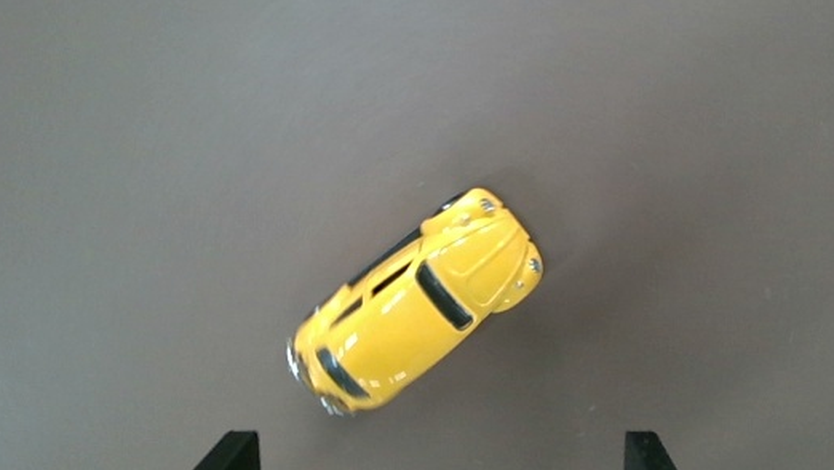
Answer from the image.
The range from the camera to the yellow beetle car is 23 centimetres.
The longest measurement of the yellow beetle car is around 11 centimetres.
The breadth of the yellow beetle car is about 5 centimetres.
